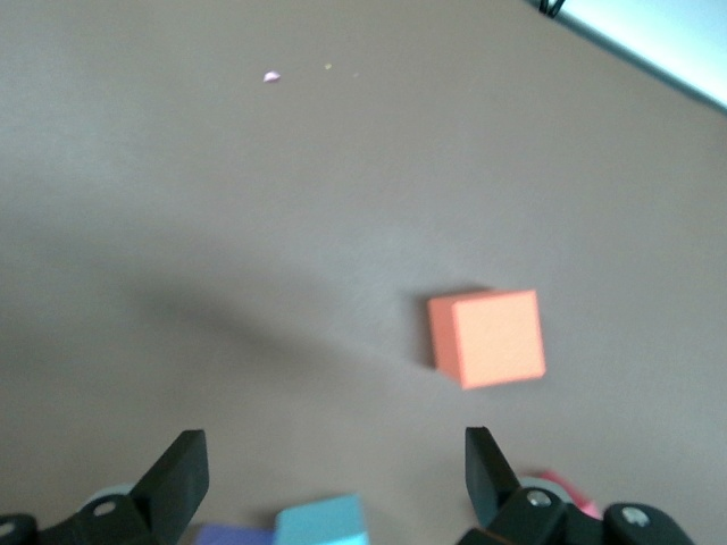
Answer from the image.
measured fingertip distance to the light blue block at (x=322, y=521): 196 millimetres
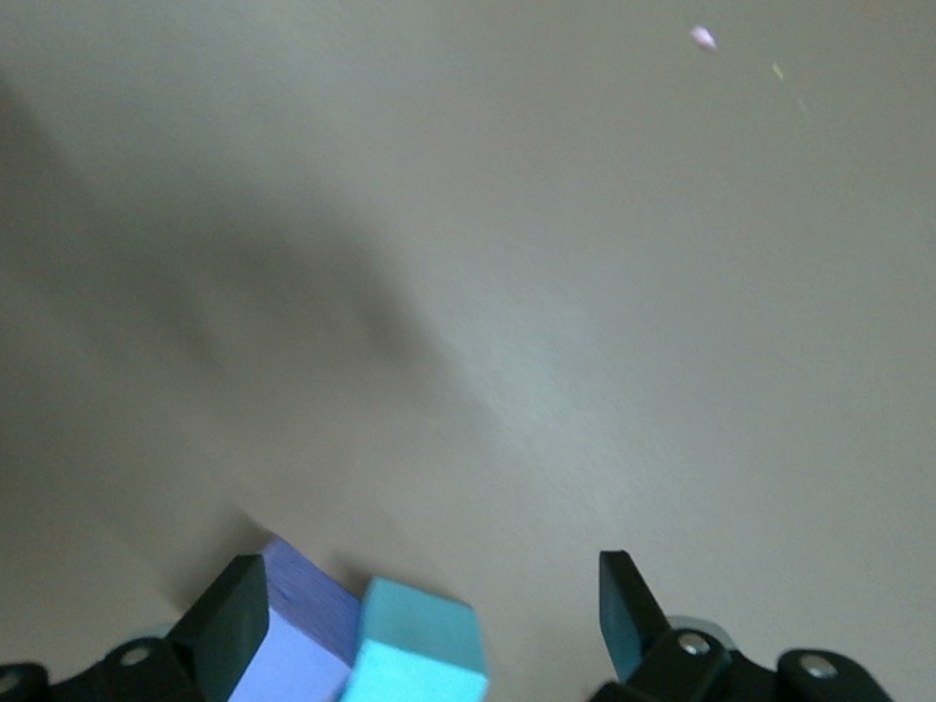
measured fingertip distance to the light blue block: 137 millimetres
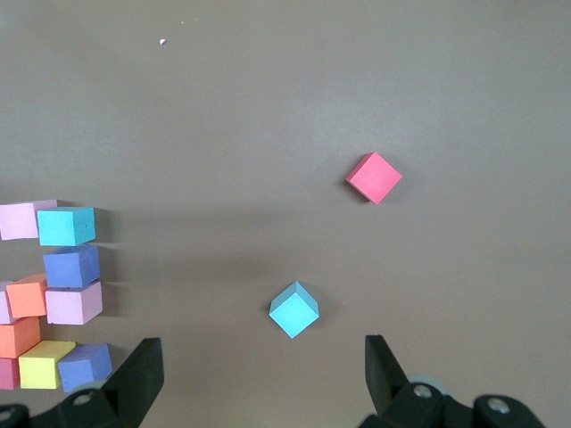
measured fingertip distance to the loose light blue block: 424 millimetres
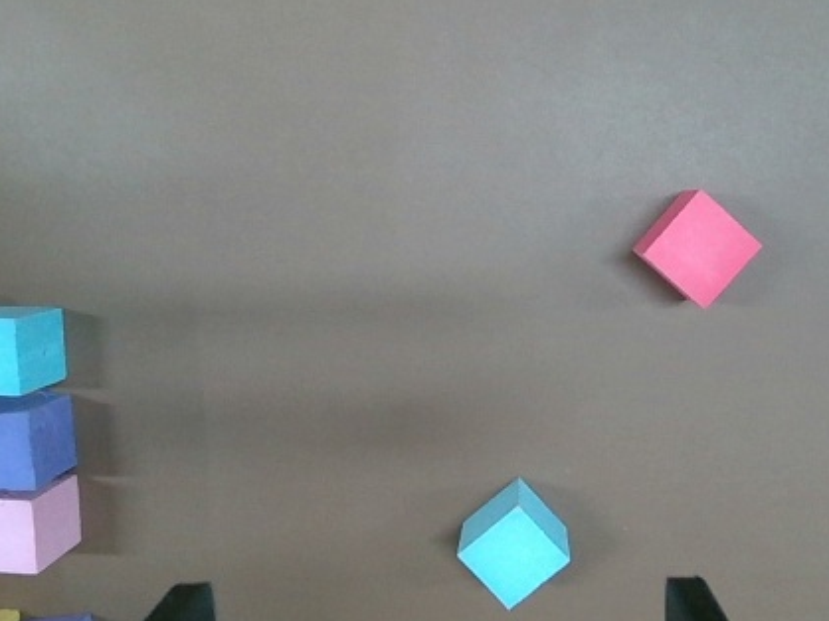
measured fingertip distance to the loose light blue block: 416 millimetres
